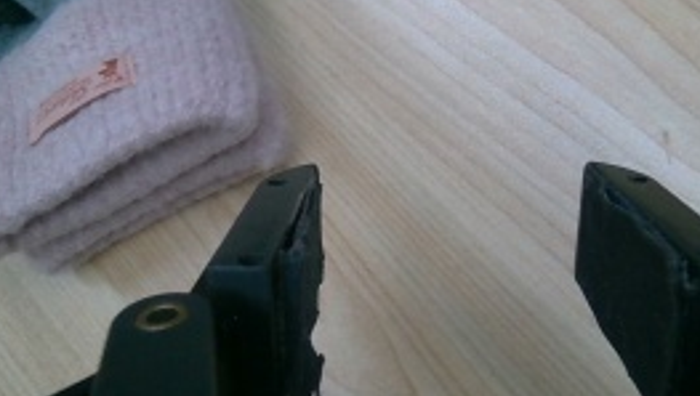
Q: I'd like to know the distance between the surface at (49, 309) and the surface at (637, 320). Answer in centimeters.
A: Roughly 15 cm.
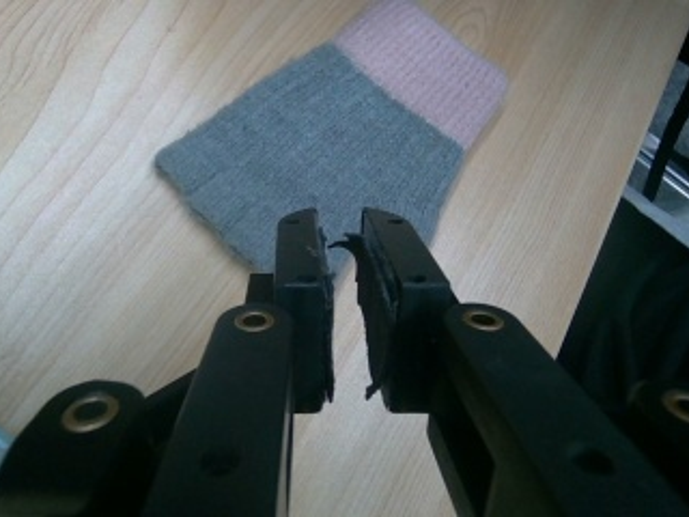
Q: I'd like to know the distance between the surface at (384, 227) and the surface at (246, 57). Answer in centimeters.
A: Roughly 16 cm.
